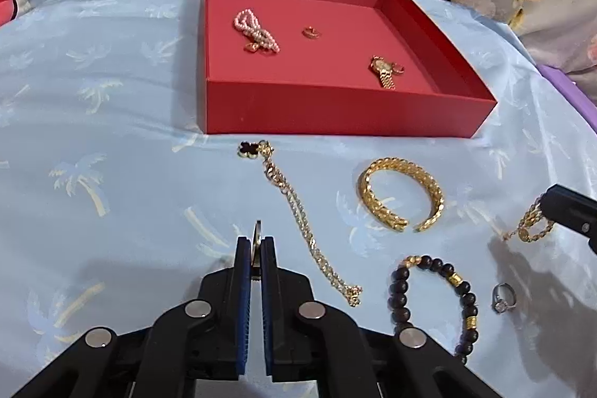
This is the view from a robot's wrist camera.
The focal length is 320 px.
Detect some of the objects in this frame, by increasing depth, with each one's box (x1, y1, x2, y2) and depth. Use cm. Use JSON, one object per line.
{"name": "silver ring", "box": [492, 283, 517, 314], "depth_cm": 14.4}
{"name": "black bead bracelet", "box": [389, 255, 478, 364], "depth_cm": 14.6}
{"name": "gold bangle", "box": [358, 158, 444, 231], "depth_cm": 18.4}
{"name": "gold watch", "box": [369, 56, 404, 89], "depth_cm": 28.9}

